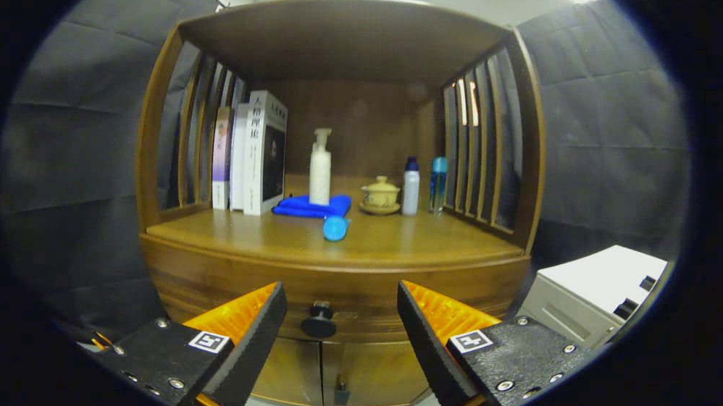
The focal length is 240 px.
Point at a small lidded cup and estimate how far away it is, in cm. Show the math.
Location: (381, 194)
Edge pixels: (363, 195), (398, 195)
Apparent span = 398 - 363 = 35 px
True span ~ 7.4 cm
Depth = focal length * true span / apparent span = 240 * 7.4 / 35 = 50.7 cm
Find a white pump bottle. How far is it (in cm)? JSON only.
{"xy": [320, 169], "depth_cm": 48.8}
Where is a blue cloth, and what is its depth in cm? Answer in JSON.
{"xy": [306, 206], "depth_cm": 45.0}
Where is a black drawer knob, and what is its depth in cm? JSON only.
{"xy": [319, 321], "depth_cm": 19.2}
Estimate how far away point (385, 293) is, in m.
0.23
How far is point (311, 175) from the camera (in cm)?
49.5
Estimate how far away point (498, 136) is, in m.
0.33
